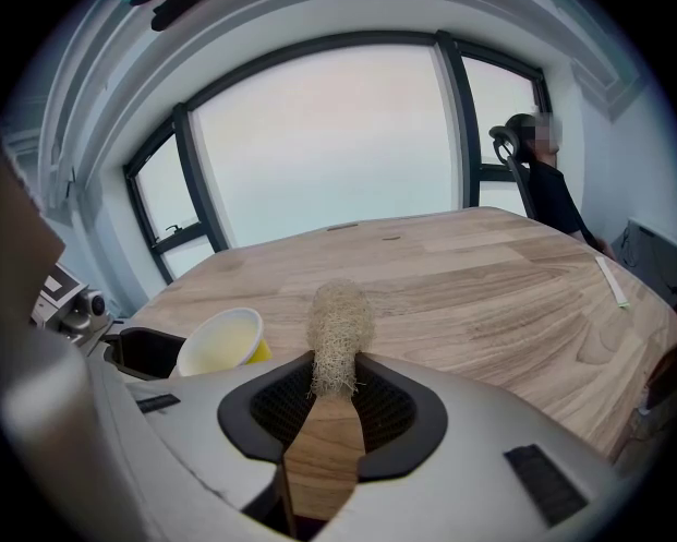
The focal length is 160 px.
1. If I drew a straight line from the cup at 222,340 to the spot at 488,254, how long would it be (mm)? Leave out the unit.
419
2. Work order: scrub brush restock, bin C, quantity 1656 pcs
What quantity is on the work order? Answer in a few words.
1656 pcs
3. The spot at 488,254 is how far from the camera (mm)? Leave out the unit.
248
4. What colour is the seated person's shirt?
The person's shirt is black.
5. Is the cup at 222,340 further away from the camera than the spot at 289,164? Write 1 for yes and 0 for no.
0
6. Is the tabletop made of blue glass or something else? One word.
Wood
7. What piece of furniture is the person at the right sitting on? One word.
Chair
